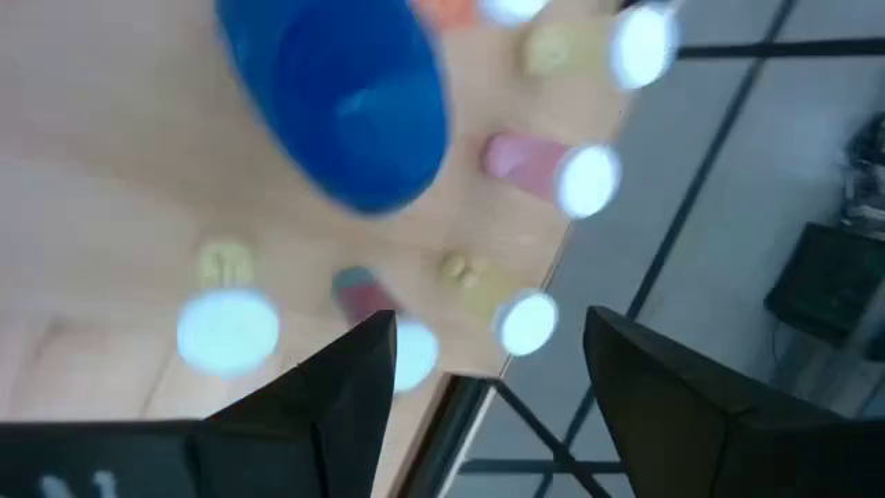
<question>Ranking the objects by how close they appear to the image's bottom edge, closest first, does the pink bottle near <567, 173> rank above the white cap near <228, 320>?</question>
<answer>no</answer>
<question>If someone named the wrong side of the white cap near <228, 320> for the pink bottle near <567, 173> from the camera's view, which side would a correction say: left or right?</question>
<answer>right</answer>
<question>Placing cropped thumbnails of the white cap near <228, 320> and the pink bottle near <567, 173> side by side in their original left-to-right order, which would be at the right end, the white cap near <228, 320> or the pink bottle near <567, 173>?</question>
<answer>the pink bottle</answer>
